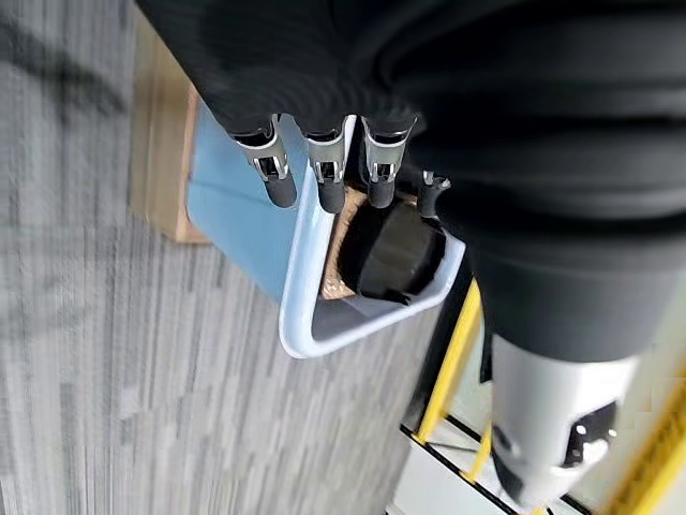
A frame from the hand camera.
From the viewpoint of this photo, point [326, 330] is 31.4 cm away.
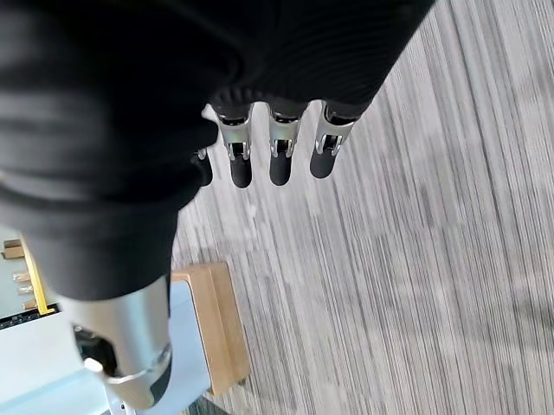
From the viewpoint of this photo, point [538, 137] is 34.5 cm away.
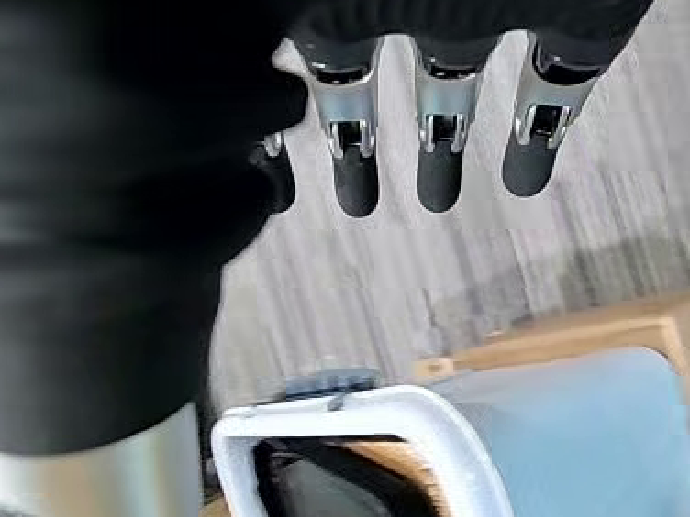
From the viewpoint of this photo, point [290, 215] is 103.4 cm away.
